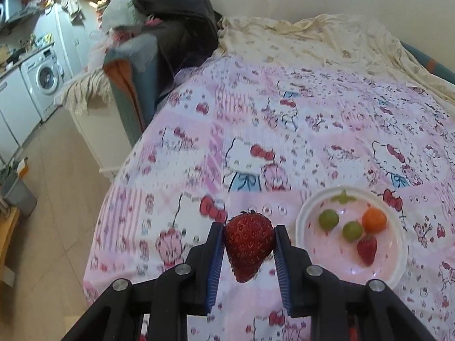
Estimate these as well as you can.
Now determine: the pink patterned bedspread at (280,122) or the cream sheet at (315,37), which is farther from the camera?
The cream sheet.
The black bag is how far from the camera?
About 750 millimeters.
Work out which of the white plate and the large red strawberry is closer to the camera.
The large red strawberry.
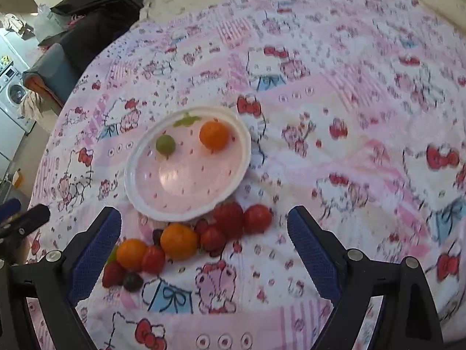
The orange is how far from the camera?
About 319 millimeters.
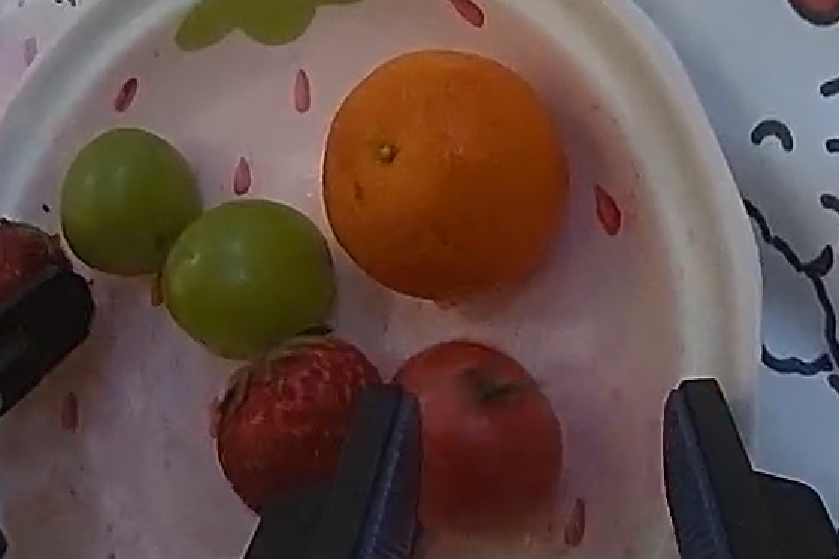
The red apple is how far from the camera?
About 139 millimeters.
